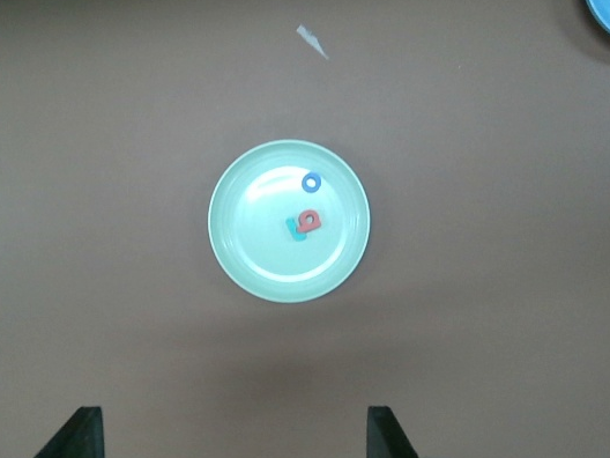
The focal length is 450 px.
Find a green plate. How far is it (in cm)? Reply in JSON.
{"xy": [288, 218], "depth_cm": 56.5}
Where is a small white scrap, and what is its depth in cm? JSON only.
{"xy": [305, 34], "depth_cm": 55.3}
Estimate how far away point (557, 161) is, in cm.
54.6
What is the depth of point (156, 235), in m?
0.583
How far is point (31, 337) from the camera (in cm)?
60.3
